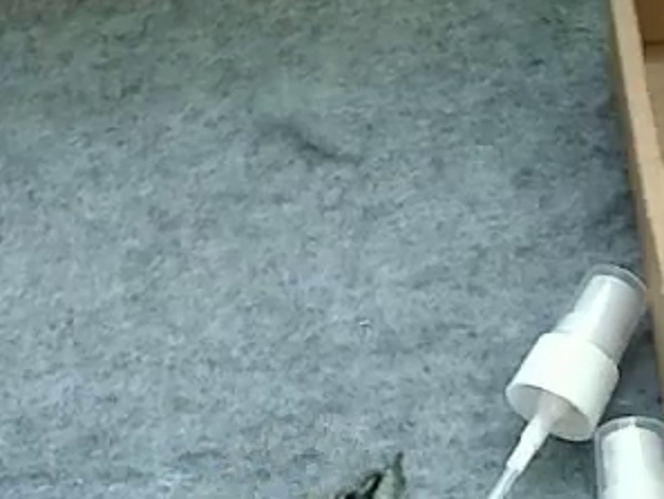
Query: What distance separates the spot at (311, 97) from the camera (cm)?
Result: 32.9
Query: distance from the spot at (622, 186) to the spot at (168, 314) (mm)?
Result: 134
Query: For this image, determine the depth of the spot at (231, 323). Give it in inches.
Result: 11.3
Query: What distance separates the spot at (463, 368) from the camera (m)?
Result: 0.261
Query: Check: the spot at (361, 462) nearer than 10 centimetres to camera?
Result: no
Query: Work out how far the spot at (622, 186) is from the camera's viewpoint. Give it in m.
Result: 0.282
